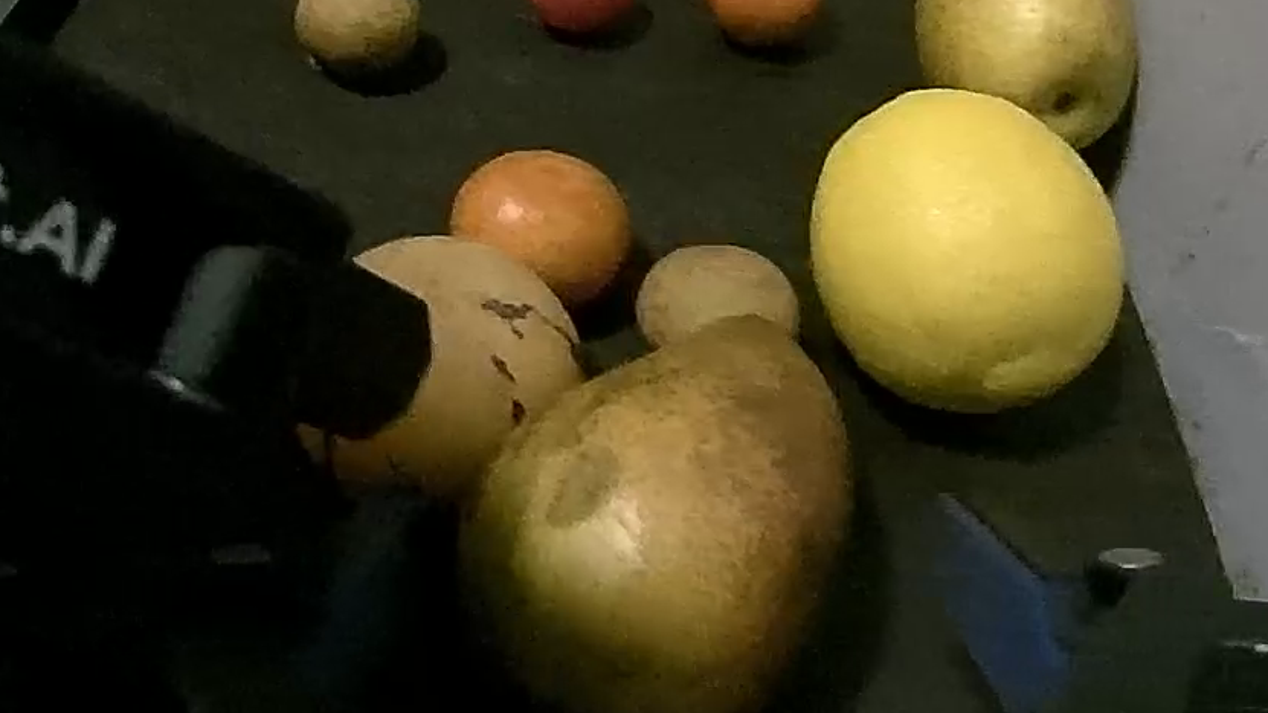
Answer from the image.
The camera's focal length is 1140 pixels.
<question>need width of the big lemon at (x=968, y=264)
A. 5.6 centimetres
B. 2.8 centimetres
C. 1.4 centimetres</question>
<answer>A</answer>
